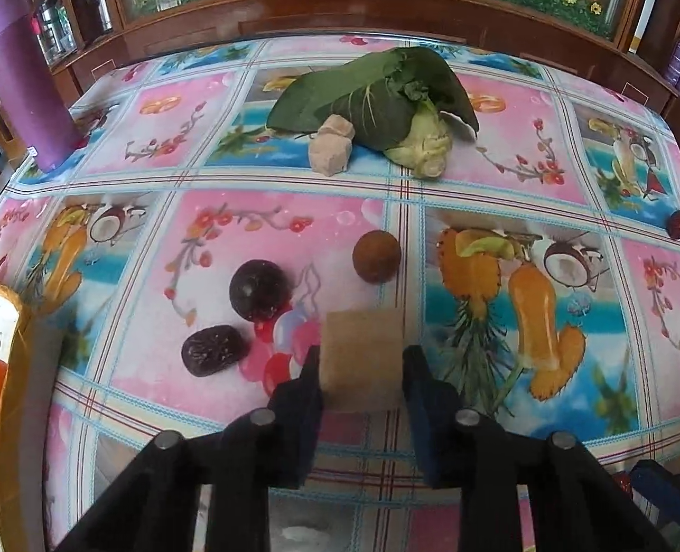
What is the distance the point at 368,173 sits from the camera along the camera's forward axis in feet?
0.608

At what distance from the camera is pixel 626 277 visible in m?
0.142

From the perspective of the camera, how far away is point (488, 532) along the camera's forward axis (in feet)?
0.135

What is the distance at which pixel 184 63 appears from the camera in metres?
0.271

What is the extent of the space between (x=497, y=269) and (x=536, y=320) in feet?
0.107

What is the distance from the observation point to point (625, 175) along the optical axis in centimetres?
18.6

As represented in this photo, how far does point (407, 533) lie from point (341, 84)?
0.237 metres

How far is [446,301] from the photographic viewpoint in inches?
5.57

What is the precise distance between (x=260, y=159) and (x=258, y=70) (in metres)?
0.124

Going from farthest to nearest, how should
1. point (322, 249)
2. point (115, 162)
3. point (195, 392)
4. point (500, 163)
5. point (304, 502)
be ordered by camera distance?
point (115, 162) > point (500, 163) > point (322, 249) > point (195, 392) > point (304, 502)

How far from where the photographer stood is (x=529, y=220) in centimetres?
16.5

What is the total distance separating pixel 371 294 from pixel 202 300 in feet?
0.264

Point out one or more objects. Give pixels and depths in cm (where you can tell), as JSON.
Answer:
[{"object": "pale lumpy chunk", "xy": [330, 148], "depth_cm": 17.5}, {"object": "bowl", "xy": [15, 383]}, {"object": "dark wrinkled date", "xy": [214, 349], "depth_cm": 12.0}, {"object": "purple cylinder", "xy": [25, 82]}, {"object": "brown round fruit", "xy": [376, 256], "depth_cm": 13.4}, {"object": "dark round fruit", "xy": [259, 289], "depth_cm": 12.7}]

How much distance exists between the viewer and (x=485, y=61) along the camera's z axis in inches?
9.06

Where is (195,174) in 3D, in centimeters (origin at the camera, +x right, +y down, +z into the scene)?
(-9.7, -6.6, 19.3)

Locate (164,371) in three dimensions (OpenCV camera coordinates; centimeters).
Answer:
(-8.1, 4.3, 12.9)

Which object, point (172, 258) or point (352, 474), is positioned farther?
point (172, 258)

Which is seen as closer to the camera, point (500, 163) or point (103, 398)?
point (103, 398)
